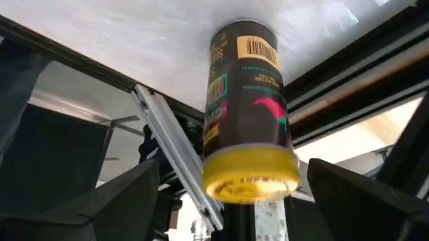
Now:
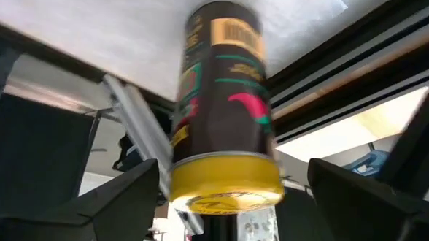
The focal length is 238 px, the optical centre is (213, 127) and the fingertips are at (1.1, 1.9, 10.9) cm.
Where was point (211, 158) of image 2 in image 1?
[239, 149]
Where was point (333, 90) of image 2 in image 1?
[341, 99]
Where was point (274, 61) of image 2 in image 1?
[289, 72]
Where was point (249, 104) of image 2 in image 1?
[270, 106]
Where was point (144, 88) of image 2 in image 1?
[169, 96]
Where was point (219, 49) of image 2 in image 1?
[243, 62]
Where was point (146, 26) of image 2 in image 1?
[177, 42]
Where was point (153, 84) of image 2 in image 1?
[178, 93]
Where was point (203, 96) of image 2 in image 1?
[230, 100]
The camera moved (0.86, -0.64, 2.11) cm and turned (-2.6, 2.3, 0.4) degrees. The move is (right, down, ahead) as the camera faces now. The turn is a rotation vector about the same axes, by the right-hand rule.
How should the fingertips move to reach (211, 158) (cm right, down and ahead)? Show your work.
Match in image 1: (239, 149)
Lens distortion: small
With the camera's turn undone = (239, 149) rotated by (2.6, -2.3, -0.4) degrees = (229, 138)
Parallax in y = 138 - 158 = -20 px
Pixels from centre = 138 - 127 = 11 px
Depth = (focal length × move down - pixels from centre × move ahead) / parallax = (238 × (-0.64) - 11 × 2.11) / (-20) = (-152.32 - 23.21) / (-20) = -175.53 / (-20) = 8.8 cm
Right of the camera = (x - centre x) × depth / focal length = (211 - 213) × 8.8 / 238 = -0.1 cm
Down from the camera = (y - centre y) × depth / focal length = (158 - 127) × 8.8 / 238 = 1.1 cm
Offset = (right, down, depth) - fingertips = (-0.1, 1.1, 8.8) - (1.1, 1.9, 10.9) = (-1.2, -0.8, -2.1) cm
Between the fingers? maybe
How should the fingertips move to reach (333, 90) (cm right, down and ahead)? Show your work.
Match in image 1: (341, 99)
Lens distortion: small
With the camera's turn undone = (341, 99) rotated by (2.6, -2.3, -0.4) degrees = (329, 88)
Parallax in x = 329 - 333 = -4 px, too small to triangulate
Depth by eye ≈ 19.8 cm
Right of the camera = (x - centre x) × depth / focal length = (333 - 213) × 19.8 / 238 = 10.0 cm
Down from the camera = (y - centre y) × depth / focal length = (90 - 127) × 19.8 / 238 = -3.1 cm
Offset = (right, down, depth) - fingertips = (10.0, -3.1, 19.8) - (1.1, 1.9, 10.9) = (8.9, -5.0, 8.9) cm
Between the fingers? no
